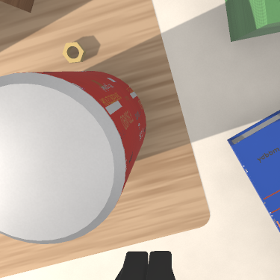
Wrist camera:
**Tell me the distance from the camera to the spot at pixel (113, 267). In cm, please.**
26.6

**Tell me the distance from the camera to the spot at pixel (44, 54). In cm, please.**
23.4

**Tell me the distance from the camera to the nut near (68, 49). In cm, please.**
22.7

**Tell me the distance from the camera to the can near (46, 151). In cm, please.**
13.2

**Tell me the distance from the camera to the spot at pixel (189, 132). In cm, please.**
23.5

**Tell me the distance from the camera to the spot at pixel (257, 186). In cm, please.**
21.8

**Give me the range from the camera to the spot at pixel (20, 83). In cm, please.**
12.7

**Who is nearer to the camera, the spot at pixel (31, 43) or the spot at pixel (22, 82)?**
spot at pixel (22, 82)

